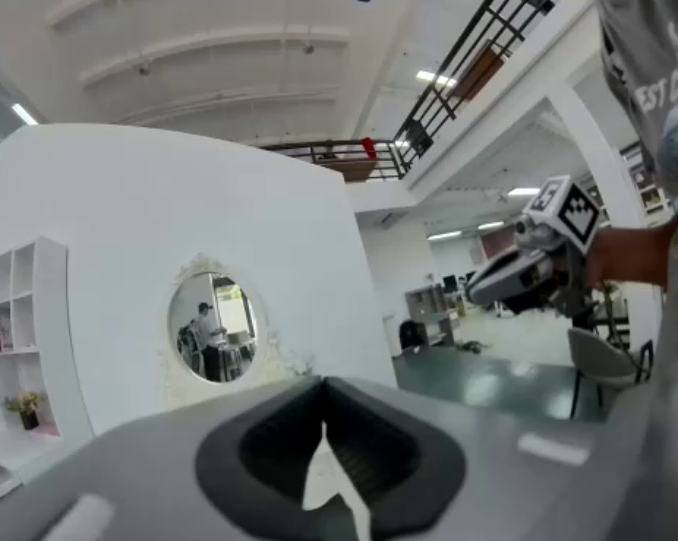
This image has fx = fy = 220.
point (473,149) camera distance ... 93.5 inches
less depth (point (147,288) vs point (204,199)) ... point (147,288)
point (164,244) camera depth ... 38.2 inches
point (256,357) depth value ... 39.5 inches
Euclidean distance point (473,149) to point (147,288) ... 136.8 inches
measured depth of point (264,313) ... 41.5 inches
